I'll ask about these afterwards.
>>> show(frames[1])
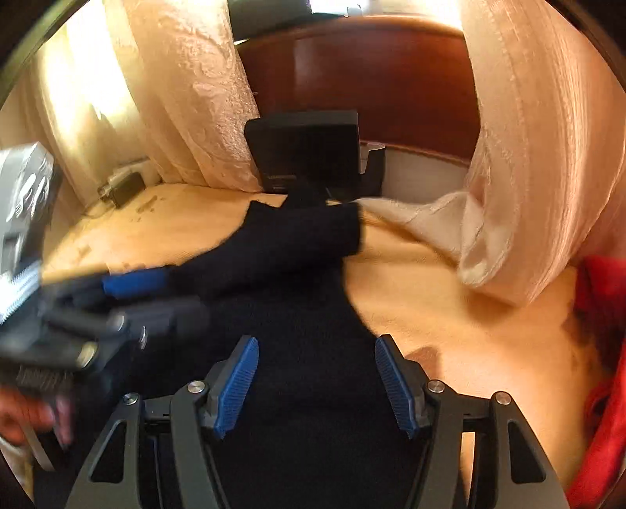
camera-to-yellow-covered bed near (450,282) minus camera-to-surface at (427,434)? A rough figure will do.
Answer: 99 mm.
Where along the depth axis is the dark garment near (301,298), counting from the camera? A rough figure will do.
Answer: 161 mm.
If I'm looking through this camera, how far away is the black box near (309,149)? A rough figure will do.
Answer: 185 mm.
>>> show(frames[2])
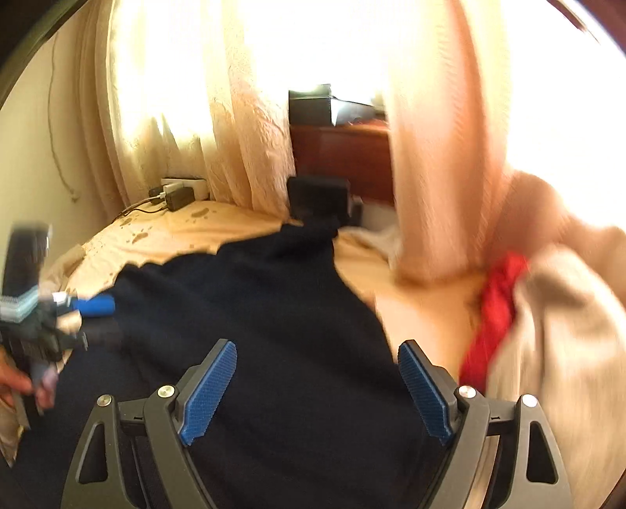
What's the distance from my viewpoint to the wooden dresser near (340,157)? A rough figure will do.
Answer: 305 mm.
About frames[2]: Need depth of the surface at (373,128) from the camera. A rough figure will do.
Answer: 255 mm.
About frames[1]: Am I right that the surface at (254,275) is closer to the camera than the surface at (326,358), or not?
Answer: No.
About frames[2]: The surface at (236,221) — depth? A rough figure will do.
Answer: 413 mm.
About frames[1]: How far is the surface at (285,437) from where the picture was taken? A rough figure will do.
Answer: 105 mm.
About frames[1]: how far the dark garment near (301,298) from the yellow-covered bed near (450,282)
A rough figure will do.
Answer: 107 mm.
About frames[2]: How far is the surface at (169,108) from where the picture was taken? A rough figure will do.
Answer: 392 mm.
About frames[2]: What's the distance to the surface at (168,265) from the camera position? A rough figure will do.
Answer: 300 mm.
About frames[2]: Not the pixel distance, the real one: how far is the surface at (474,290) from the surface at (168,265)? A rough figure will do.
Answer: 414 mm.
